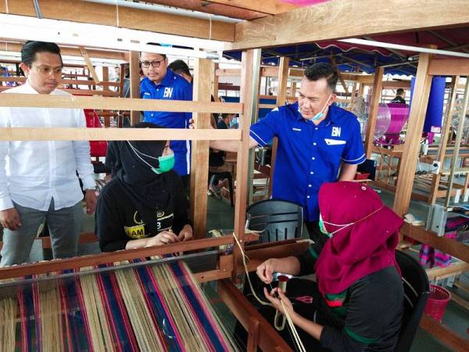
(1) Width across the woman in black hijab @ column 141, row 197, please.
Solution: The physical width of the woman in black hijab @ column 141, row 197 comes out to 0.43m.
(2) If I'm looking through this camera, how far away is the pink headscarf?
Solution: The pink headscarf is at a depth of 1.87m.
